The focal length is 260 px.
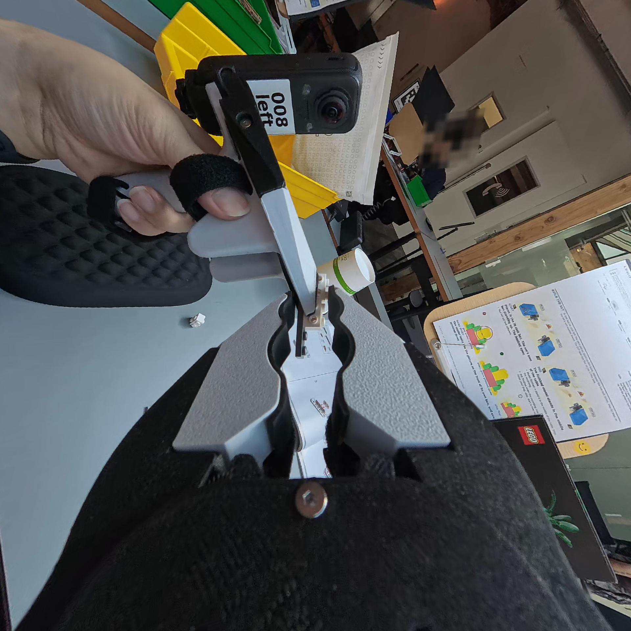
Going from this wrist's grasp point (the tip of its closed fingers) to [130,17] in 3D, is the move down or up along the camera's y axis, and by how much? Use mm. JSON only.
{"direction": "up", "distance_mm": 419}

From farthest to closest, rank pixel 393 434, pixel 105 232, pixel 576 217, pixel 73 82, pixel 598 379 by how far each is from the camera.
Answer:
pixel 576 217, pixel 598 379, pixel 105 232, pixel 73 82, pixel 393 434

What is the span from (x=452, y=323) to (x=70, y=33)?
724mm

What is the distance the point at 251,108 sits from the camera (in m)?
0.13

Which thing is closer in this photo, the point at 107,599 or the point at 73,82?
the point at 107,599

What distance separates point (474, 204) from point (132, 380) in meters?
5.02

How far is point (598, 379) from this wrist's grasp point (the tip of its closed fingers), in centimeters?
63.5

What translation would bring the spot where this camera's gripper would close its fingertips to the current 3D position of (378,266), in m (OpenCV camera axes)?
(0.776, -0.588, 3.106)

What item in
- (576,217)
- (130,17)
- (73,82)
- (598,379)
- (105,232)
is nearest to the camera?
(73,82)

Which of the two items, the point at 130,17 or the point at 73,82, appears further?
the point at 130,17

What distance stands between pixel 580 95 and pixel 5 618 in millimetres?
5635

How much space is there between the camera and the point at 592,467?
3.29 metres

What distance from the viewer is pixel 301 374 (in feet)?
1.35

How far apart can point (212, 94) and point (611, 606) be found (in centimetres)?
314.2

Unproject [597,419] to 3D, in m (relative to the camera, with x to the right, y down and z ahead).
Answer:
(0.514, 0.190, 0.482)

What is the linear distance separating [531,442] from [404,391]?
462mm

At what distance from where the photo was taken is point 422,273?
1.81 metres

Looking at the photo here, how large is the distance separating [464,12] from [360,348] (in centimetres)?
768.0

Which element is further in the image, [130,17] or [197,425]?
[130,17]

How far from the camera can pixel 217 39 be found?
1.283 feet

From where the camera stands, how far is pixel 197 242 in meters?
0.14

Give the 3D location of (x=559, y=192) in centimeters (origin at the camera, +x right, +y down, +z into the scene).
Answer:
(329.8, -166.5, 357.3)

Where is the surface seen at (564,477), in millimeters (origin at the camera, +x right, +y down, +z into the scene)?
(343, 222, 364)

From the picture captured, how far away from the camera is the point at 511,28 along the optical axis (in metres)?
3.71

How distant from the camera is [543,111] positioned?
358.2cm

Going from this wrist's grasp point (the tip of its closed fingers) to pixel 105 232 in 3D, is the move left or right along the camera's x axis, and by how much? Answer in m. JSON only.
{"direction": "left", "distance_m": 0.196}

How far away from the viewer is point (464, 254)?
2.57m
